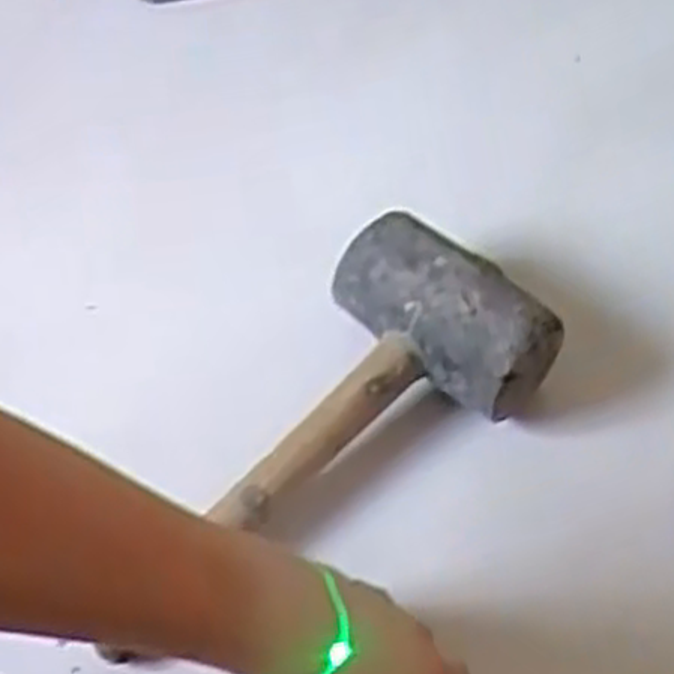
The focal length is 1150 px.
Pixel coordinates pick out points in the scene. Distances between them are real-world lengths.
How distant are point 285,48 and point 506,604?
15.92 inches

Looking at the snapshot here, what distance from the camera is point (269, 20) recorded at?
777 mm

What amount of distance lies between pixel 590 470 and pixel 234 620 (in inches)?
10.45

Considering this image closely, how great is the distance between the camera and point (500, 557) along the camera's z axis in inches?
22.06

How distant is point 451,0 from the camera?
779 mm

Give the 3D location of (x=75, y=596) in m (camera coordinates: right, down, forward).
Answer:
(-0.081, 0.081, 0.363)

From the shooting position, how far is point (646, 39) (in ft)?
2.506

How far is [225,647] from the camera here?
38.7 centimetres

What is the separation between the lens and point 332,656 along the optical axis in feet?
1.323

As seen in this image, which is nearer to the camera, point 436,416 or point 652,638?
point 652,638

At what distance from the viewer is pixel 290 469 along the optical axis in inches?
22.04

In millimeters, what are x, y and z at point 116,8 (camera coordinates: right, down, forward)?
(-150, -224, 784)

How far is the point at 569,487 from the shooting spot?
1.919ft

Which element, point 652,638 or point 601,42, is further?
point 601,42

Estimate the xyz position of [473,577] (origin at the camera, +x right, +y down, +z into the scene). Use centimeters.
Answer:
(6.6, 11.5, 55.3)

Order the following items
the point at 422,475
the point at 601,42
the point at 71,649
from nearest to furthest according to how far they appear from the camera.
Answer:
the point at 71,649 → the point at 422,475 → the point at 601,42

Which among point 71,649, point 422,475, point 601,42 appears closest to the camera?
point 71,649

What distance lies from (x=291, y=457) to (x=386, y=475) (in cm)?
5.2

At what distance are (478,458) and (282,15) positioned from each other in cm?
35.7

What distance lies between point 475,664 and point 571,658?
0.047m

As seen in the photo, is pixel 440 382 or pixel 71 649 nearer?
pixel 71 649

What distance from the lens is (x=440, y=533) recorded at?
0.563 m

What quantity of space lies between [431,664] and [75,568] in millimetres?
177
